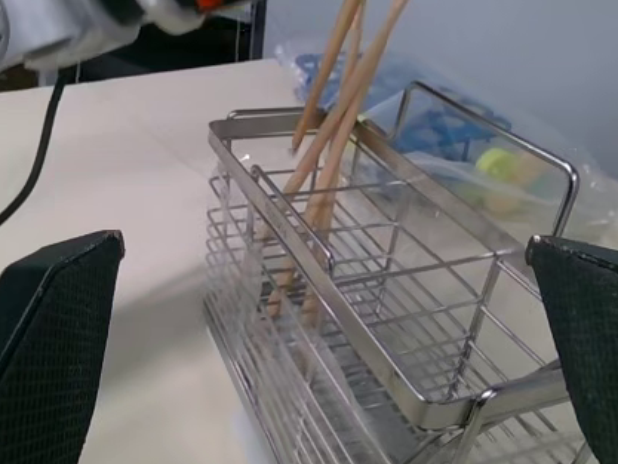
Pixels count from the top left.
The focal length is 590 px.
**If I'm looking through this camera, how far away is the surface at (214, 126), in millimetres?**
291 mm

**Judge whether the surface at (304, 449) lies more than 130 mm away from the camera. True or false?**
true

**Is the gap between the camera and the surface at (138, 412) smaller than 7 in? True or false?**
false

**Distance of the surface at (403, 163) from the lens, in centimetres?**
30.4 cm

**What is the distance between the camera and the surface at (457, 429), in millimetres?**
176 mm

